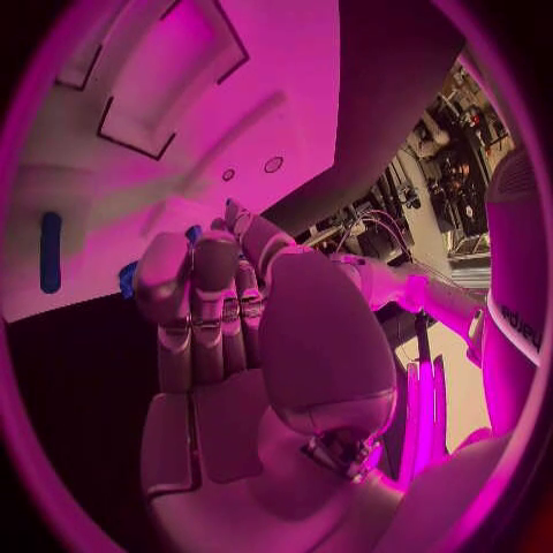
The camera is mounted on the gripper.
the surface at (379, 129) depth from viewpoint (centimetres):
17.2
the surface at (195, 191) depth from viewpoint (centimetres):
13.0
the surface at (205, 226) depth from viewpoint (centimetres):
19.4
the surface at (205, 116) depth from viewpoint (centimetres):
7.5
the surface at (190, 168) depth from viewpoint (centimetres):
10.6
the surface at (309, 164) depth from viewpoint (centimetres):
19.2
